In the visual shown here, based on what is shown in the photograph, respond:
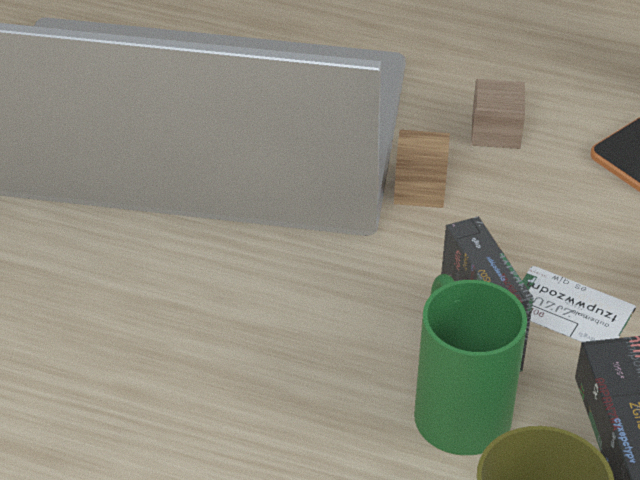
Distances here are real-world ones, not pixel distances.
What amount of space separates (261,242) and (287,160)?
3.65 inches

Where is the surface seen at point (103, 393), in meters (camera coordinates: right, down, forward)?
(-0.153, 0.109, 1.159)

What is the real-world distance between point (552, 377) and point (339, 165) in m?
0.218

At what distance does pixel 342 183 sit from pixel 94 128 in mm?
187

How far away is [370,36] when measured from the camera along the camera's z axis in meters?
1.463

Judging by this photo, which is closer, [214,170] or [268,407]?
[268,407]

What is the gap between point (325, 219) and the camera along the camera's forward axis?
1.266m

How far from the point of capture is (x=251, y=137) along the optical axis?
1.186 m

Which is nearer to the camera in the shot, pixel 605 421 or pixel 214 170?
pixel 605 421

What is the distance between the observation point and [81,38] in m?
1.117

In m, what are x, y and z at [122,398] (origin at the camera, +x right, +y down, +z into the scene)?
(-0.139, 0.112, 1.156)

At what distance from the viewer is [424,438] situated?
44.65 inches

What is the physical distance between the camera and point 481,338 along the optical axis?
113.5 centimetres

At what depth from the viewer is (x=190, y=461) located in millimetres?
1117

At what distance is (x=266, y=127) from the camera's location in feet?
3.849

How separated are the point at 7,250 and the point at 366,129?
0.999 feet

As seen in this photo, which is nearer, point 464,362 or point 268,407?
point 464,362
